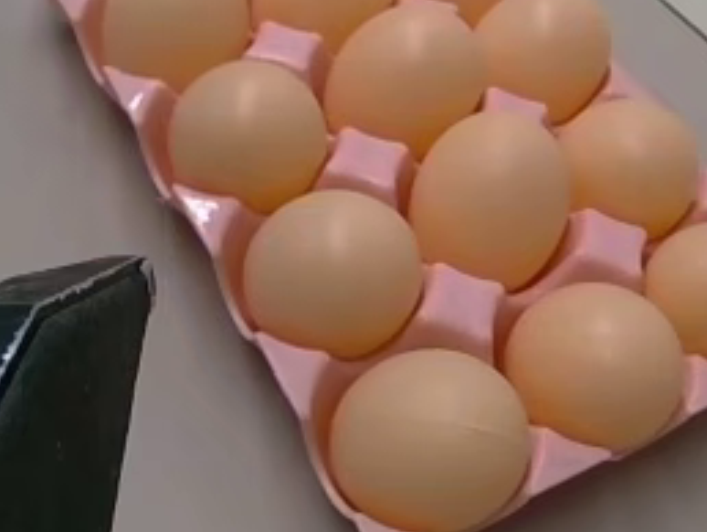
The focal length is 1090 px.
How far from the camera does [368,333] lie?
238 mm

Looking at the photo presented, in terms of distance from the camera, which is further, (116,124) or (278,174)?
(116,124)

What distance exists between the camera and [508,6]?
30.9cm

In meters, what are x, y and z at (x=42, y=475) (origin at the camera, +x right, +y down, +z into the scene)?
(-0.021, 0.014, 0.074)

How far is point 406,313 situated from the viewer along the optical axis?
0.796 feet

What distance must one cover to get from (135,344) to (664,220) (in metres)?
0.200

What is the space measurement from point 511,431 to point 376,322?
1.56 inches

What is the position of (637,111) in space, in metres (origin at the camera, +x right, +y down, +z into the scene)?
(0.075, -0.041, 0.281)

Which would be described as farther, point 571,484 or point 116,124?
point 116,124

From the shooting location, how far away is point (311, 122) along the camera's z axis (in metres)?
0.268

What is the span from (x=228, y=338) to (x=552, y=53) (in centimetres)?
11.9

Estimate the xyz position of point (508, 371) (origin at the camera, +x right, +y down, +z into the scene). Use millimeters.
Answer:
(35, 24, 244)

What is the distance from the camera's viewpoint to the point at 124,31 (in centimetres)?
28.8

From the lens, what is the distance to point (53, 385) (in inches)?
2.99

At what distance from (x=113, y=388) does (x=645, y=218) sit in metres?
0.204

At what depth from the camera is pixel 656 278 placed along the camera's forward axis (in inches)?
10.19

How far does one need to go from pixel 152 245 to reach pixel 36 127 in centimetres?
5.5

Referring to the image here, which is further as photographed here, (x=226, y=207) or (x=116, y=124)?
(x=116, y=124)

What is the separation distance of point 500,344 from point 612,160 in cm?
5.9

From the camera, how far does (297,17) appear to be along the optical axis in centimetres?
30.4

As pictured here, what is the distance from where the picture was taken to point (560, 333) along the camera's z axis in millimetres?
238
